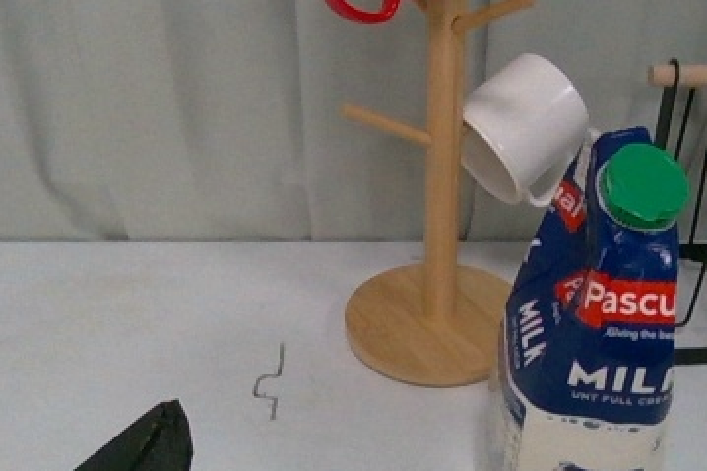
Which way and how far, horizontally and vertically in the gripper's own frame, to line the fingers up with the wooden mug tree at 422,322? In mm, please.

To center the wooden mug tree at 422,322 on the tool axis, the gripper moves 10 mm to the left and 233 mm down.

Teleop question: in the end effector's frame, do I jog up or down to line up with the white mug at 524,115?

In the gripper's own frame, pointing straight at the white mug at 524,115 requires the gripper to move down.

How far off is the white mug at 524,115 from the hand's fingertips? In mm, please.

From the end effector fingertips to the white mug at 524,115 it is 371 mm.

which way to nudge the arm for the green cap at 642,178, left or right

In the photo, the green cap at 642,178 is found to the right of the gripper.

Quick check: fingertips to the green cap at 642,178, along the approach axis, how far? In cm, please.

Ignoring sideways offset, the green cap at 642,178 is ahead of the fingertips along the gripper's axis by 17.5 cm.

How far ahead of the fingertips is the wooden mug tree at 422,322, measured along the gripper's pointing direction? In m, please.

Counting only the direction the gripper points, the wooden mug tree at 422,322 is ahead of the jaw tips by 0.345 m.

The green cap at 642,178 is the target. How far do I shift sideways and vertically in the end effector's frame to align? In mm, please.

Aligning the claw with the green cap at 642,178 in gripper coordinates takes 69 mm to the right and 50 mm down.

